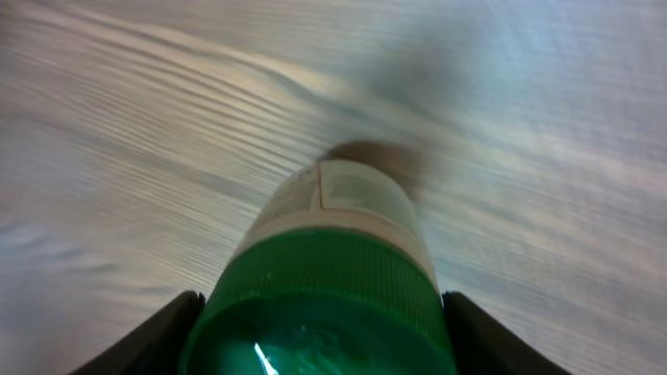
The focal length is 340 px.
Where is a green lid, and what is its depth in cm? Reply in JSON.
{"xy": [323, 307], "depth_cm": 6.6}
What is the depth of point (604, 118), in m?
0.144
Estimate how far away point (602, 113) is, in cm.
14.4
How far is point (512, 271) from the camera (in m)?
0.170
